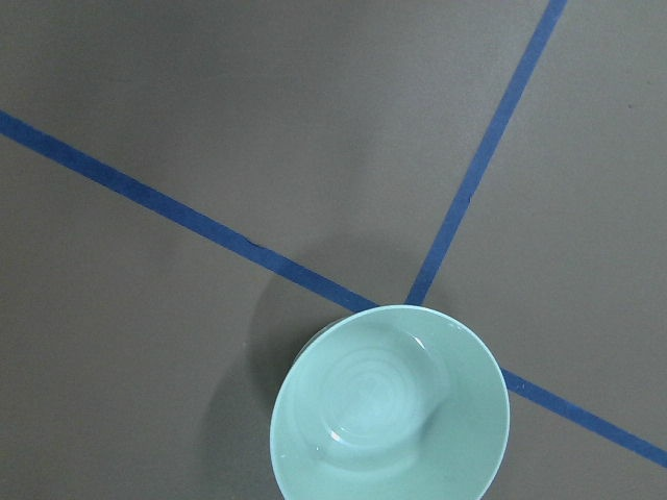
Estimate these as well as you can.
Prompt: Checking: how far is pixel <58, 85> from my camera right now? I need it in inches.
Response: 9.1 in.

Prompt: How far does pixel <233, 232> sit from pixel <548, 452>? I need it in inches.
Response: 9.0 in.

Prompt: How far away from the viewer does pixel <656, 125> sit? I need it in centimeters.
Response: 29.7 cm.

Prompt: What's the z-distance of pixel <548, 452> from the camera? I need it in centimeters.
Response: 29.2 cm.

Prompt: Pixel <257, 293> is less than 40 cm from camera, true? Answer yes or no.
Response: Yes.

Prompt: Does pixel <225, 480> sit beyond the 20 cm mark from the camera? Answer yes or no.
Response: Yes.

